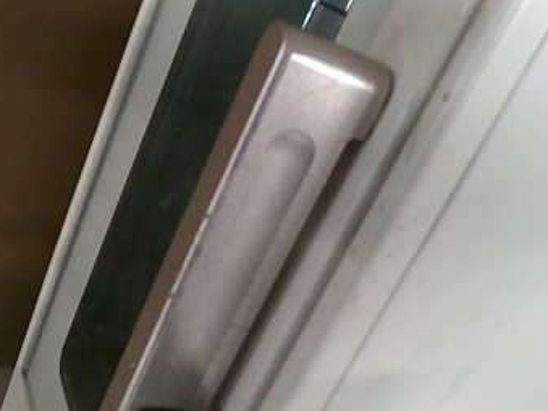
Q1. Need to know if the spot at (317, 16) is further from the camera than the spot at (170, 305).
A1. yes

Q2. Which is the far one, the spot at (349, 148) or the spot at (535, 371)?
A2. the spot at (535, 371)

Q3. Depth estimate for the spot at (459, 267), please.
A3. ~14.5 cm

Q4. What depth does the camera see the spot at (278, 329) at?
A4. ~14.3 cm

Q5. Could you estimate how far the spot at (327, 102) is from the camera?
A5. ~12.8 cm

